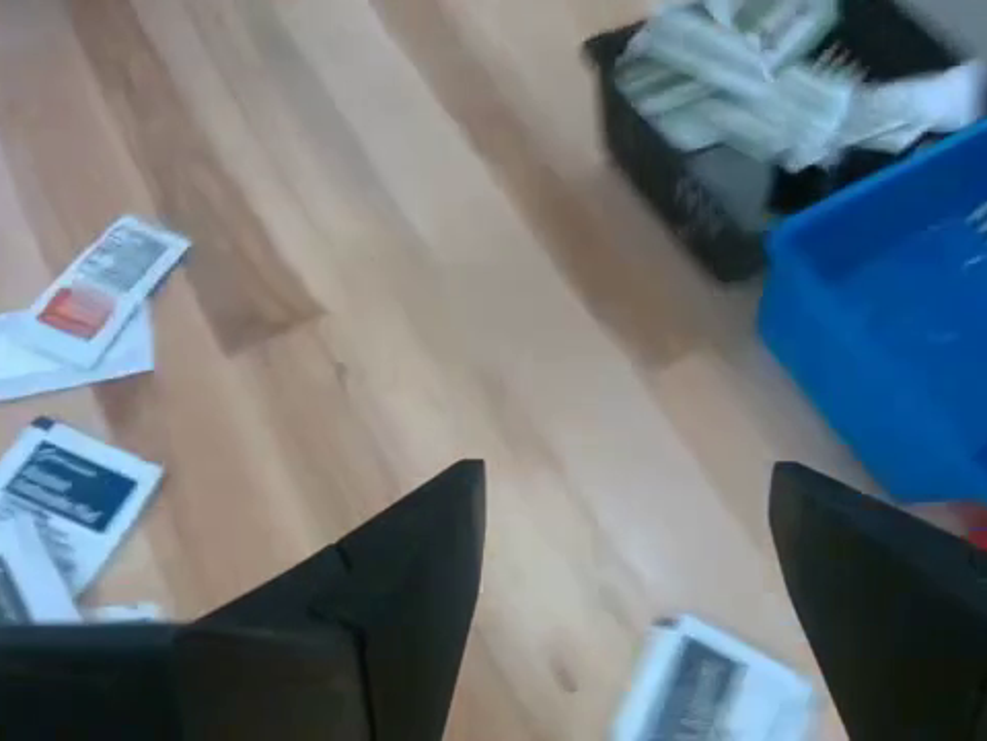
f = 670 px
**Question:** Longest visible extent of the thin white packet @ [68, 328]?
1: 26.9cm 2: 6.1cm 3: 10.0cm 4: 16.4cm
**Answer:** 2

